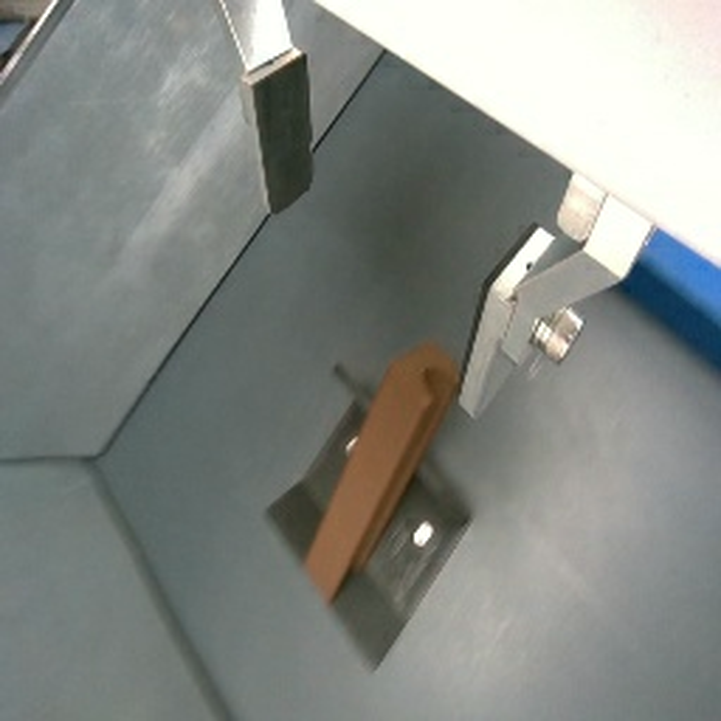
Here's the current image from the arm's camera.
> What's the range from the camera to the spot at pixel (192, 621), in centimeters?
38.3 cm
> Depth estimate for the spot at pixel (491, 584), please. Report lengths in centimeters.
32.7 cm
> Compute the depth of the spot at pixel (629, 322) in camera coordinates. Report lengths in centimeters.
33.6 cm
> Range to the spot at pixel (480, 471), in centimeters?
34.4 cm
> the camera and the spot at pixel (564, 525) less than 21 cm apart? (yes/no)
no
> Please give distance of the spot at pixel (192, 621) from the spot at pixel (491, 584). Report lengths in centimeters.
25.4 cm
